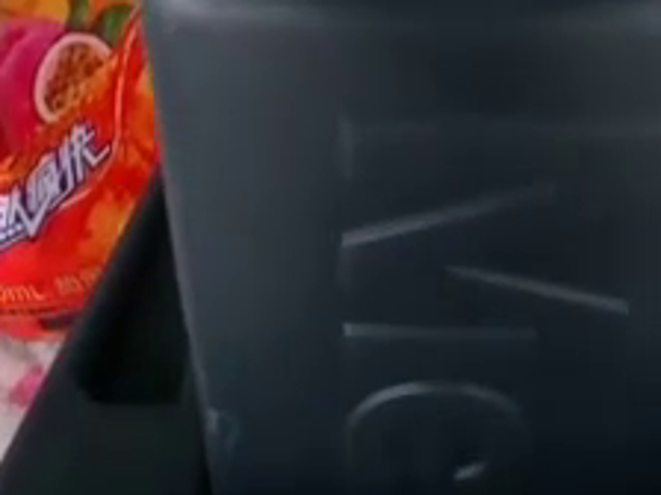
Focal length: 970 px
the surface at (x=19, y=357) vs the surface at (x=1, y=178), which is further away
The surface at (x=19, y=357)
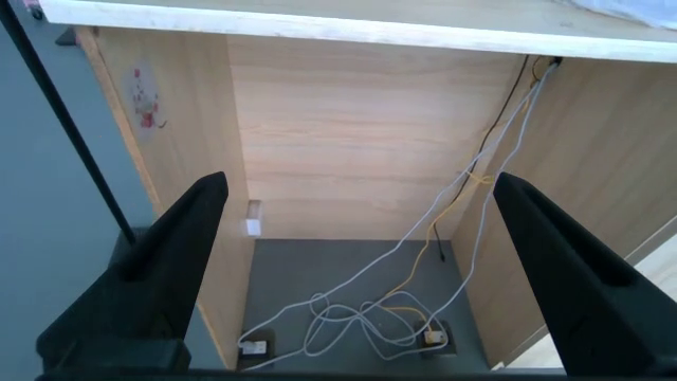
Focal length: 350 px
the surface at (x=573, y=307) vs the surface at (x=650, y=48), which is further away
The surface at (x=650, y=48)
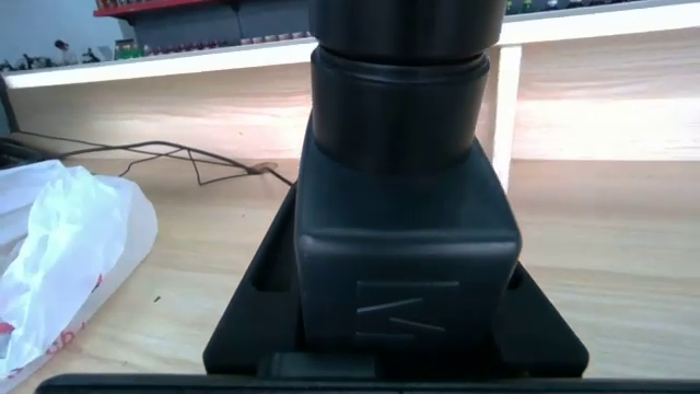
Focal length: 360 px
the surface at (x=368, y=338) vs the surface at (x=38, y=94), which is further away
The surface at (x=38, y=94)
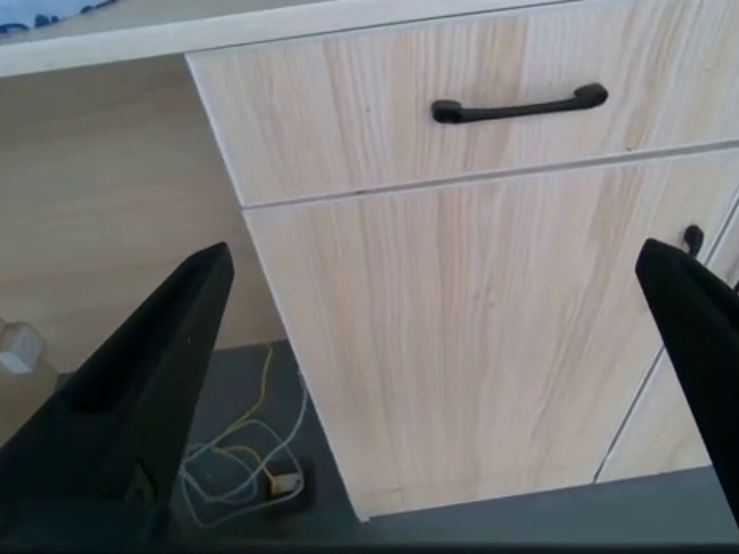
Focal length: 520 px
the surface at (x=289, y=67) vs the surface at (x=5, y=312), which is further away
The surface at (x=5, y=312)
